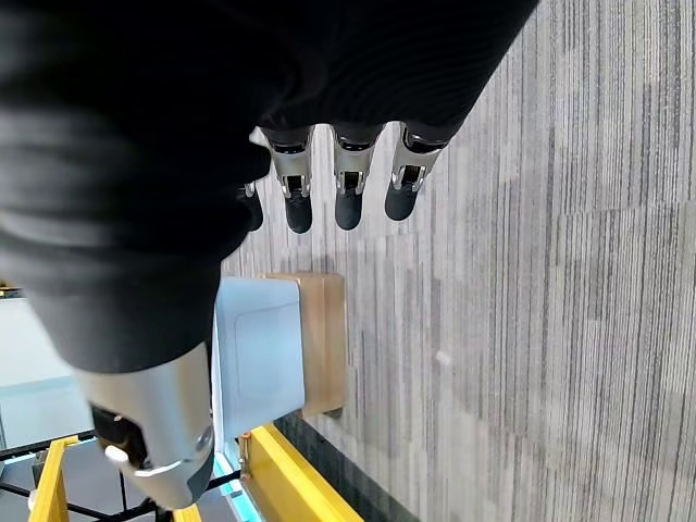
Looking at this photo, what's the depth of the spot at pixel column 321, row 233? About 105.2 cm from the camera.
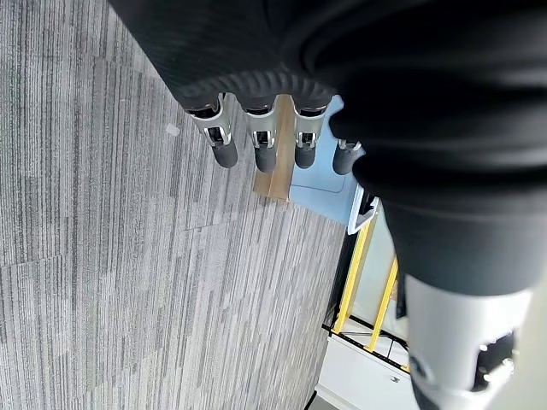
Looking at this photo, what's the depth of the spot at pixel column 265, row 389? About 179.2 cm from the camera.
